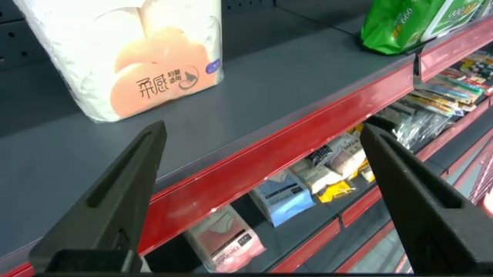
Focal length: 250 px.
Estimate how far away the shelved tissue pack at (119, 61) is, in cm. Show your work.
Physical size ≈ 15.7 cm
Opposite edges: (51, 61), (221, 61)
Size in pixels = 221 − 51 = 170 px
Depth = focal length × physical size ÷ size in pixels = 250 × 15.7 ÷ 170 = 23.1 cm
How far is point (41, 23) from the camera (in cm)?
18.4
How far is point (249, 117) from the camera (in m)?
0.255
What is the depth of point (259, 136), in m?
0.241
